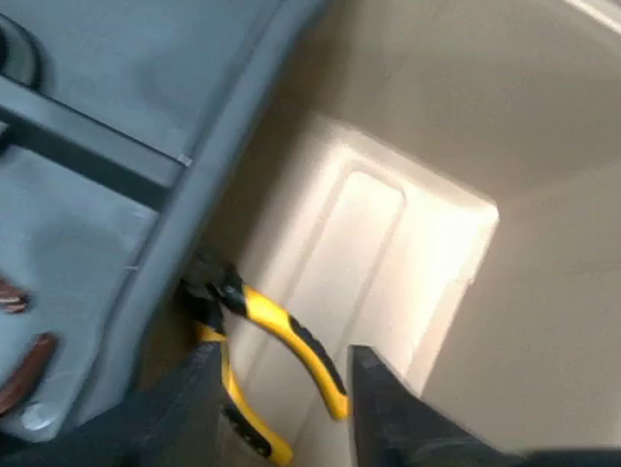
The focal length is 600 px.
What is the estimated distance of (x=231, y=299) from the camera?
0.292 metres

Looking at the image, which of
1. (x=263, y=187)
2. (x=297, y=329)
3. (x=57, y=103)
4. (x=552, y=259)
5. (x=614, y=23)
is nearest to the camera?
(x=57, y=103)

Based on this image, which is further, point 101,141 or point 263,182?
point 263,182

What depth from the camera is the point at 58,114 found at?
16.6 centimetres

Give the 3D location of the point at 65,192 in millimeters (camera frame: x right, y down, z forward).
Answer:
(-74, -12, 182)

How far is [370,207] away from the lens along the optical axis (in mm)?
331

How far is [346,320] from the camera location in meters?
0.318

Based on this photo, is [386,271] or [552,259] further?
[386,271]

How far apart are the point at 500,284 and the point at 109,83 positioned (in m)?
0.204

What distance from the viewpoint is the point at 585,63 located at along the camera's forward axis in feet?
0.689

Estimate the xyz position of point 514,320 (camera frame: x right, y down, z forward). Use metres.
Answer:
(0.092, 0.039, 0.268)

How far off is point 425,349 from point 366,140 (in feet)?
0.386

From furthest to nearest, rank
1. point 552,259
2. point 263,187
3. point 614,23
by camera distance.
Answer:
point 263,187, point 552,259, point 614,23

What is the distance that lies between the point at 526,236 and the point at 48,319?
8.75 inches

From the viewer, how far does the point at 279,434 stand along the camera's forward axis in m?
0.300

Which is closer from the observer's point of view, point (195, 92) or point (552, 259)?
point (195, 92)

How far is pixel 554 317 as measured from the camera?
0.792ft

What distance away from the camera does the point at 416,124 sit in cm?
29.7

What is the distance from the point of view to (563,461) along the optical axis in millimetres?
33

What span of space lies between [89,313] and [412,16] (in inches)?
5.94

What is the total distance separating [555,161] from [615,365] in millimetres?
109

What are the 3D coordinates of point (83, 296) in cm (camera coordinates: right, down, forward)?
(-6.8, 1.9, 17.9)

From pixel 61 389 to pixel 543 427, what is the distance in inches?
6.49
